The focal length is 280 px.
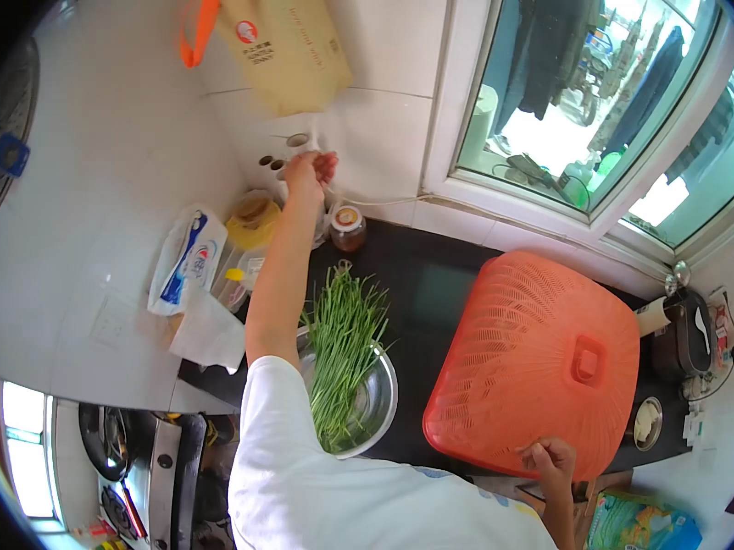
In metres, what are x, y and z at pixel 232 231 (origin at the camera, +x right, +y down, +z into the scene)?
(-0.353, -0.115, 0.672)

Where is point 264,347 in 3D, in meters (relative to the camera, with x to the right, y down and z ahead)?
(-0.126, 0.088, 0.321)

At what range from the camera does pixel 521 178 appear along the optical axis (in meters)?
0.63

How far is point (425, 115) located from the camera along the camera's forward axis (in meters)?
0.43

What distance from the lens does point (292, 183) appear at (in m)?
0.41

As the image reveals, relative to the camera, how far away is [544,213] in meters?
0.56

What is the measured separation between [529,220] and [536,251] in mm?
109

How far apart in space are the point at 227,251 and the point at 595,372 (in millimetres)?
853

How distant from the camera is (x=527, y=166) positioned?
2.204 feet

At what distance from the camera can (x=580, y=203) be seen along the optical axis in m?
0.63

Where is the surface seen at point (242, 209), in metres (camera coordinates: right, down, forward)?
(-0.334, -0.174, 0.686)

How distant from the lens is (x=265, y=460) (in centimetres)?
18.2

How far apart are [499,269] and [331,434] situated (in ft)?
1.73

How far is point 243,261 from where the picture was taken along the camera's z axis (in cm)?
60.9

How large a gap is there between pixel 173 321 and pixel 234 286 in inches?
7.17

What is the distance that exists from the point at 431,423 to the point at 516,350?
235 millimetres

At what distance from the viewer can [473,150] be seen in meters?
0.57
